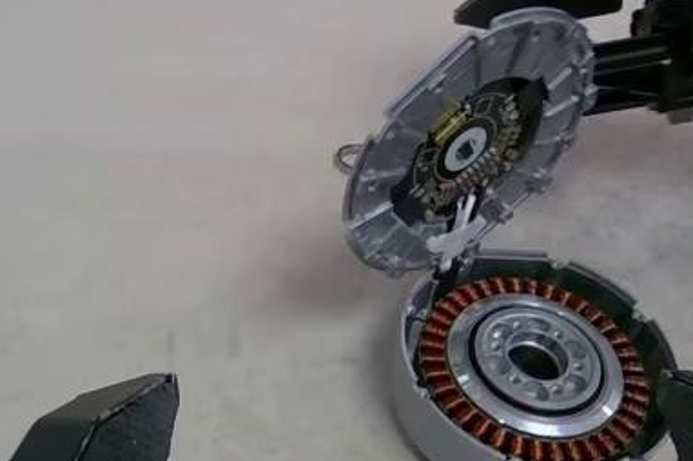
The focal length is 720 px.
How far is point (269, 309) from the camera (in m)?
0.264
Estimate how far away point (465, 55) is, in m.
0.165
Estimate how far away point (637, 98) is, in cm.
26.9
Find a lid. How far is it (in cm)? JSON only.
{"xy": [474, 138], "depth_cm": 19.8}
